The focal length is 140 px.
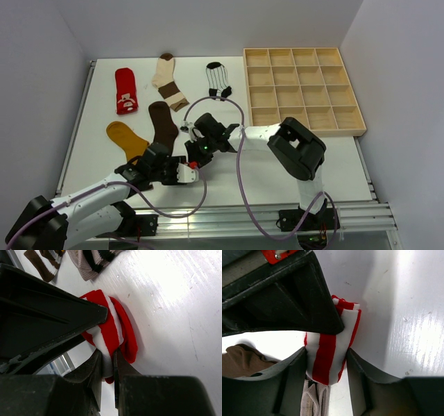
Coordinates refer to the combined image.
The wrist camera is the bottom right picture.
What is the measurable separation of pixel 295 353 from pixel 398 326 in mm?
102

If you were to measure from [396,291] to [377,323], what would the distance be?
35 mm

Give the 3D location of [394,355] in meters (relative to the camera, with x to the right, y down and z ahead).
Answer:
(0.064, 0.022, 0.141)

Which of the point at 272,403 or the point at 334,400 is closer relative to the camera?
the point at 272,403

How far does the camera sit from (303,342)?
18.4cm

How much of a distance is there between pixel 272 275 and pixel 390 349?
126 millimetres

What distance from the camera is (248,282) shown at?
6.3cm

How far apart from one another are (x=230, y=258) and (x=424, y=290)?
5.53 inches

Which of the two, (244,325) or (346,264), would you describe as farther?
(346,264)

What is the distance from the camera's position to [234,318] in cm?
8.0

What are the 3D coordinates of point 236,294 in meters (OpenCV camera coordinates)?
(-0.047, -0.019, 0.065)

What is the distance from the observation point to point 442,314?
11.9 cm

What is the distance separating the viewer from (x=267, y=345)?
21.3 centimetres

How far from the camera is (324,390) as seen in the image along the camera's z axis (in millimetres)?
172

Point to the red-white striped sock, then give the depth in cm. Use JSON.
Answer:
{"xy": [326, 354], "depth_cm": 13.0}

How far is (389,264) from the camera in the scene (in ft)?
0.421

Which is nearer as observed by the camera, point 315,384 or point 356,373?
point 356,373

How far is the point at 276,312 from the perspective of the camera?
92 mm
